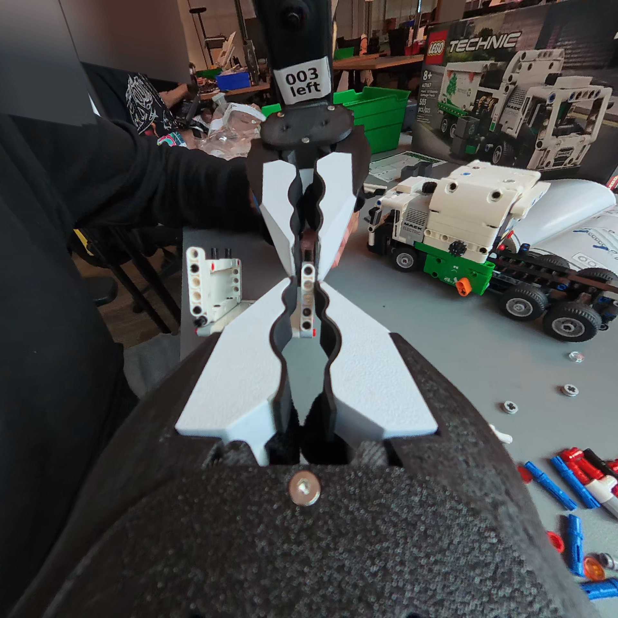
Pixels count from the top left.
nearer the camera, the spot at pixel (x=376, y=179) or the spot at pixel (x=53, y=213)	spot at pixel (x=53, y=213)
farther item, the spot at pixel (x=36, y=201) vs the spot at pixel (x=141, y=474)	spot at pixel (x=36, y=201)
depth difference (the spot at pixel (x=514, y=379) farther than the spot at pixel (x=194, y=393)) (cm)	11.5
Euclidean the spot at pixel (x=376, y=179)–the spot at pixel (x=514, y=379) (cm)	42.2
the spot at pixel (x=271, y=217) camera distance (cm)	16.9
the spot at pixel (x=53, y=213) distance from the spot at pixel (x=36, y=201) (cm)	3.2
